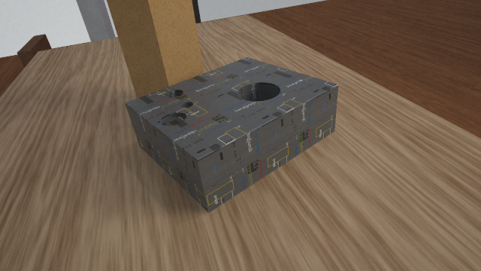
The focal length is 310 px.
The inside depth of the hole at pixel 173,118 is 0.4 centimeters.
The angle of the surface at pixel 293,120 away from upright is 0 degrees.
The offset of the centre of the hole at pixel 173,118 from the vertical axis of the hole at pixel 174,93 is 5.4 centimeters.
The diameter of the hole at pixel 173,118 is 2.3 centimeters.
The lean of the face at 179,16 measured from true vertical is 0 degrees.
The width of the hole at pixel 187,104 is 1.2 centimeters.
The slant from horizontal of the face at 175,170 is 90 degrees.
